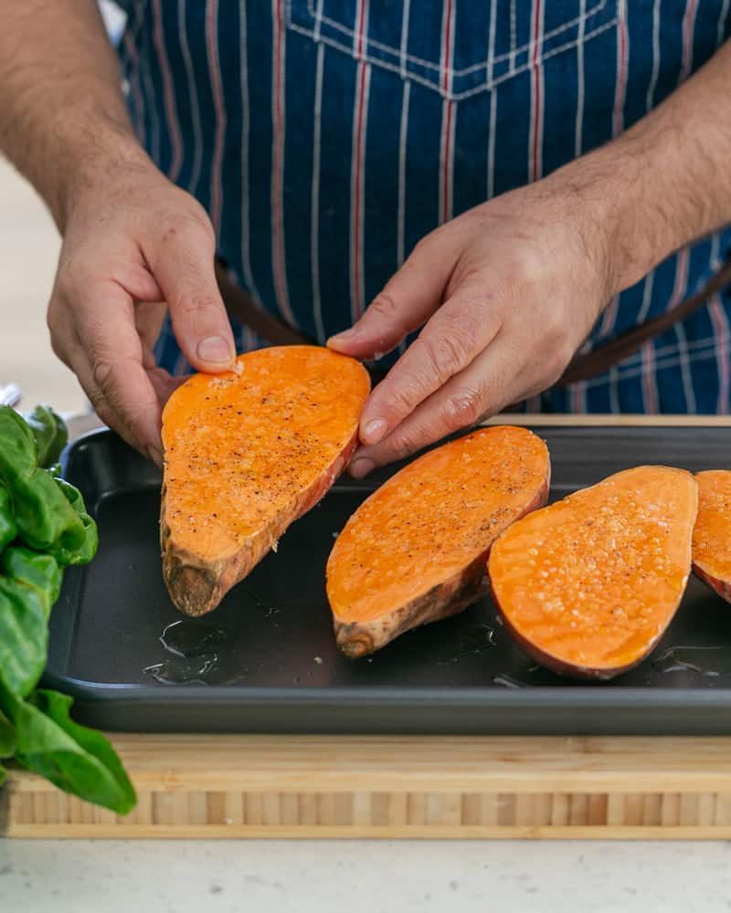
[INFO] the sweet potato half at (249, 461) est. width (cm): 8.7
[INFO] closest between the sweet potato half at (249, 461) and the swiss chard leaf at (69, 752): swiss chard leaf
